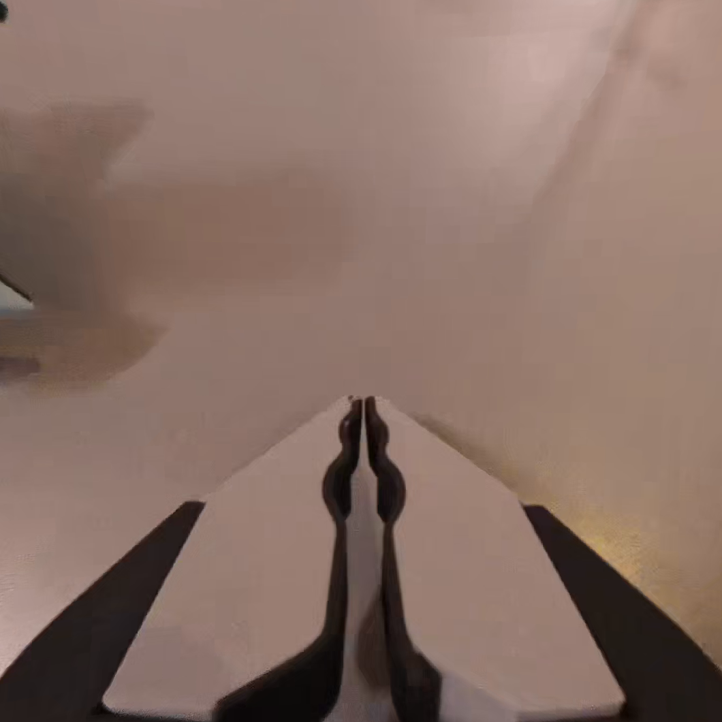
The spot at x=414, y=569 has a depth from the camera of 78 mm.
In this image, the depth of the spot at x=483, y=11 is roughly 259 mm.
The range from the camera to the spot at x=403, y=29 is 253 mm.
Looking through the camera, the spot at x=99, y=62 is about 242 mm away.
Looking through the camera, the spot at x=541, y=342 is about 187 mm away.
Measured point to point, the spot at x=99, y=62 and the spot at x=541, y=342 are 205 mm apart.
The z-distance from the camera to the spot at x=2, y=473 is 163 mm.
Relative to the camera, the spot at x=217, y=174 sits at a depth of 218 mm.
